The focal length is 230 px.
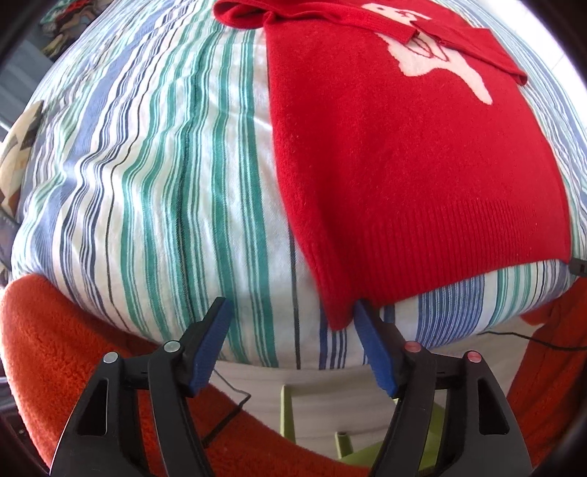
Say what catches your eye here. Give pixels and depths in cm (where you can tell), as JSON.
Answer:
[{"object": "thin black cable", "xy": [228, 419]}, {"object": "small red sweater", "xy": [410, 176], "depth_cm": 11.8}, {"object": "striped bedcover", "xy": [154, 176], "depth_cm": 13.0}, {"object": "orange fleece sleeve", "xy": [55, 352]}]

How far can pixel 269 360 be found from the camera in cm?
12.3

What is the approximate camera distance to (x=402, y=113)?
0.419ft

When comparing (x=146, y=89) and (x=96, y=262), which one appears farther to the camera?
(x=146, y=89)

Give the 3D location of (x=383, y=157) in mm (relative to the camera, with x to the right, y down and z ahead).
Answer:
(56, -51, 121)

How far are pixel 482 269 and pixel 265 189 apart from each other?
0.482ft

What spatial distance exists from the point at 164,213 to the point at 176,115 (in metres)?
0.086

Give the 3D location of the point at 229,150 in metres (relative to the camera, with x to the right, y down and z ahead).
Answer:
(-0.037, -0.057, 0.130)

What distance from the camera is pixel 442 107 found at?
0.127 metres

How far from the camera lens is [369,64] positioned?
0.136 meters

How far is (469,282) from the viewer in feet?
0.362

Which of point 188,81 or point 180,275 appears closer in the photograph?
point 180,275

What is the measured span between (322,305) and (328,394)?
2.029ft

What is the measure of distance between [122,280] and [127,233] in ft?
0.102

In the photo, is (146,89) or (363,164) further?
(146,89)

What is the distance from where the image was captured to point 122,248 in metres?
0.121

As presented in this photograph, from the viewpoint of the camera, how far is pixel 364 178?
0.119 meters

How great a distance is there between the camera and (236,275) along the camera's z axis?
0.381 feet
